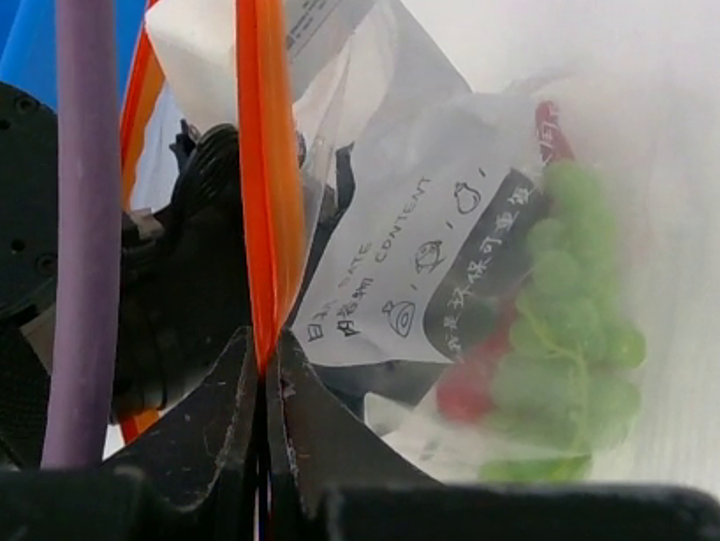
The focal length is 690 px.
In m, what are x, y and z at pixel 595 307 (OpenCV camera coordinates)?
(0.106, 0.016, 0.326)

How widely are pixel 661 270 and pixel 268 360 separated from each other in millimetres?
269

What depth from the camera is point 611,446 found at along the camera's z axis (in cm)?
32.7

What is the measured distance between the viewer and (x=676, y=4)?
364 mm

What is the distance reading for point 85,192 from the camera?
0.088 m

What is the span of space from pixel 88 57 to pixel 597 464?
303 millimetres

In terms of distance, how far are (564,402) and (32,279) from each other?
25.0 cm

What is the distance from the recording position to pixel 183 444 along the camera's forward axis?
84 millimetres

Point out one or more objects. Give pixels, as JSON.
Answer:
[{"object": "zip-top bag", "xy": [405, 170]}]

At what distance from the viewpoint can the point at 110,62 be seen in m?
0.090

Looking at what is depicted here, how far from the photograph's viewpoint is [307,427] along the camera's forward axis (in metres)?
0.092

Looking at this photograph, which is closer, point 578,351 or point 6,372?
point 6,372

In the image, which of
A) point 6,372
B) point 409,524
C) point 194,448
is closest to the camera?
point 409,524

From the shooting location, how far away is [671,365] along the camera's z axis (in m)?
0.327

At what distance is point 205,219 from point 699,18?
291 millimetres

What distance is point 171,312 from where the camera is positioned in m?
0.186

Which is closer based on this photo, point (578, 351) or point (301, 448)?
point (301, 448)

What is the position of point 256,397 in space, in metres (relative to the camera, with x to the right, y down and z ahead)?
(-0.016, 0.019, 0.103)
